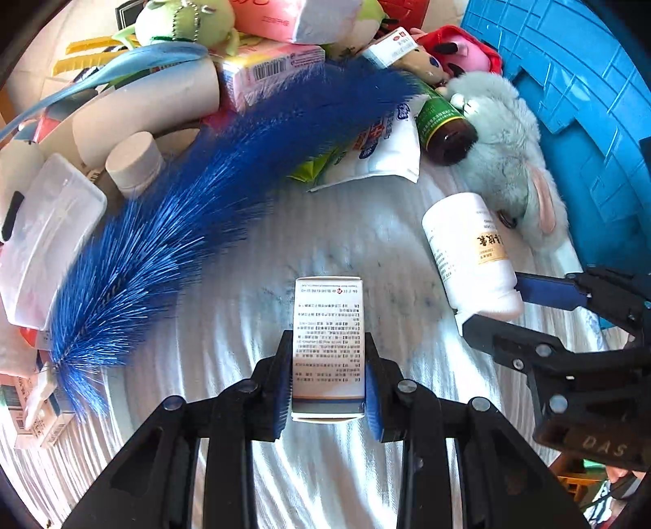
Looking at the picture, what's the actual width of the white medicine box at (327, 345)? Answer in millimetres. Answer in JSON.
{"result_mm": 29}
